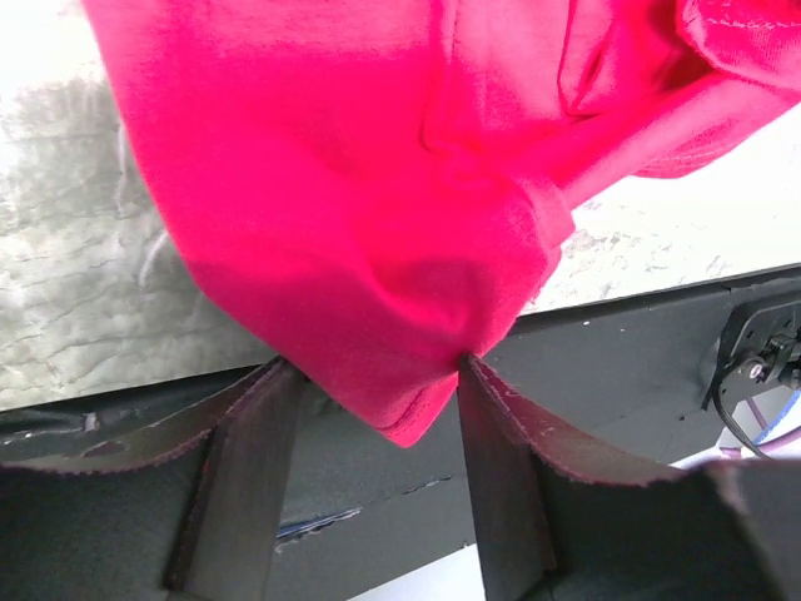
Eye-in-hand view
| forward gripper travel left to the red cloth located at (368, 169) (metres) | 0.027 |
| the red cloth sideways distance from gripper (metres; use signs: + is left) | 0.002 |
